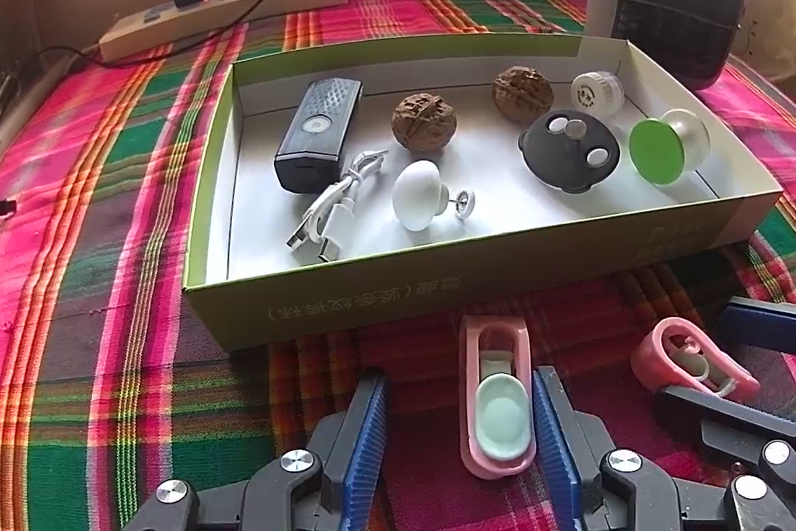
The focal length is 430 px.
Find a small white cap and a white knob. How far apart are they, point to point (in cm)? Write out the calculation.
Small white cap: at (596, 92), depth ≈ 21.3 cm
White knob: at (419, 193), depth ≈ 15.0 cm
Gap in the image plane ≈ 11.3 cm
Depth gap = 21.3 - 15.0 = 6.3 cm
Straight-line distance = sqrt(gap in the image plane^2 + depth gap^2) = sqrt(11.3^2 + 6.3^2) = 12.9 cm
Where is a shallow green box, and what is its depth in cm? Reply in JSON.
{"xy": [460, 283], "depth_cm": 13.4}
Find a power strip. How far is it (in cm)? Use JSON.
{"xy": [228, 13], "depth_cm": 30.1}
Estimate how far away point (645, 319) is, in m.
0.152
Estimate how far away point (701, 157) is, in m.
0.190
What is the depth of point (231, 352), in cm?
12.9
